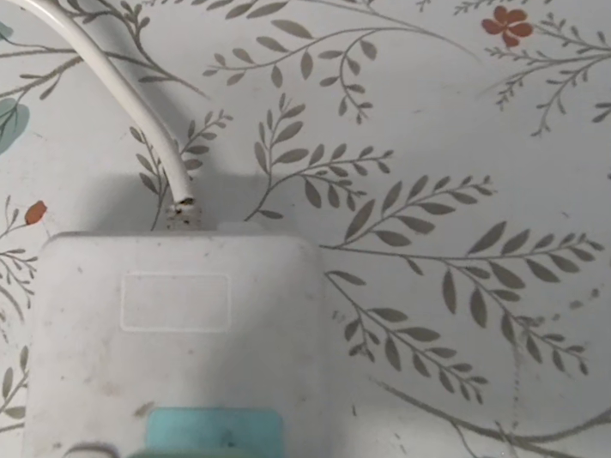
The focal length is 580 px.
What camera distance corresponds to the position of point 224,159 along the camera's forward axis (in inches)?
7.55

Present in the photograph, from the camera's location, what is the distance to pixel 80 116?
0.623ft

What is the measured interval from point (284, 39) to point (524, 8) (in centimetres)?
8.3

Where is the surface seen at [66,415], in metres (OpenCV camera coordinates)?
(-0.063, 0.046, 0.142)

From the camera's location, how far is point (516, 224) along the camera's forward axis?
197mm

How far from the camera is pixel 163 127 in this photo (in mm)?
189

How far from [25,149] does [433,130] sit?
0.138 meters

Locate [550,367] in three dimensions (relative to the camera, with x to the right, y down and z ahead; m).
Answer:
(0.069, 0.038, 0.187)

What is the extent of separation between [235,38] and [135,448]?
13.2 centimetres

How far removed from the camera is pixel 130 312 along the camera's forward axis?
0.494 feet

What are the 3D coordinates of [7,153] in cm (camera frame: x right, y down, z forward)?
(-10.3, -2.4, 18.4)

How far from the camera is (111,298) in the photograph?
0.151m

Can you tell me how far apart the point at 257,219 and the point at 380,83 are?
61mm

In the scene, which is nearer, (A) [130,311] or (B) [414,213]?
(A) [130,311]

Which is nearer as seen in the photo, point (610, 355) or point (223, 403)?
point (223, 403)

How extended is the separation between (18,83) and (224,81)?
7.4cm

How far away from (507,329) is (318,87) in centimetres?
9.3

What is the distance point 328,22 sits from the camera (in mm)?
208

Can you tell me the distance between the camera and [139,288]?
15.2 cm

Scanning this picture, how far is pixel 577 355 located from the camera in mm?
188
